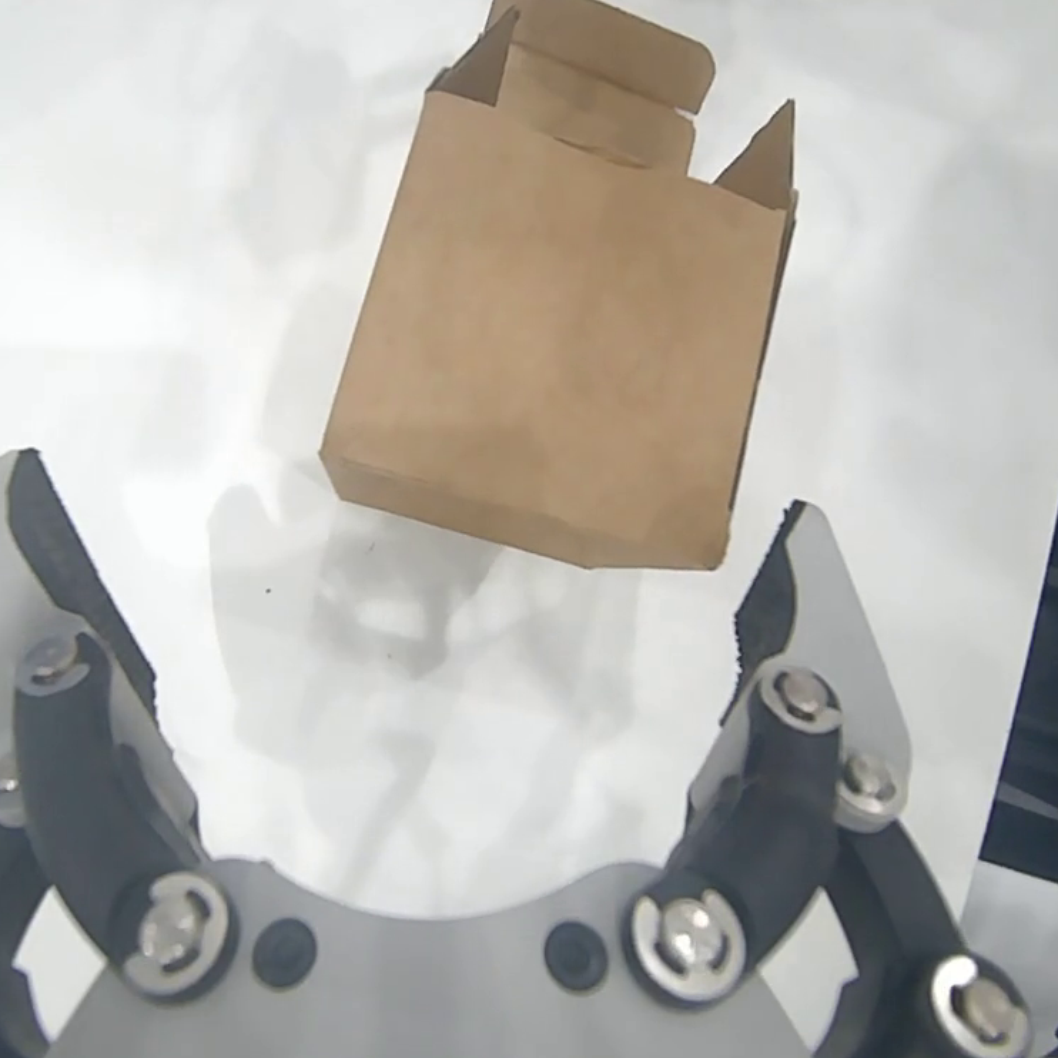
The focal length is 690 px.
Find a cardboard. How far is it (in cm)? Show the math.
Pixel: (563, 328)
Edge pixels: (388, 224), (768, 330)
Span in the image = √((768 - 388)² + (330 - 224)²) = 395 px
True span ≈ 8.2 cm
Distance from the camera = focal length · true span / span in the image = 690 · 8.2 / 395 = 14.3 cm
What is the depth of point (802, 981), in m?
0.205
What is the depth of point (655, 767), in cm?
20.7
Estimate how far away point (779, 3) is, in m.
0.246
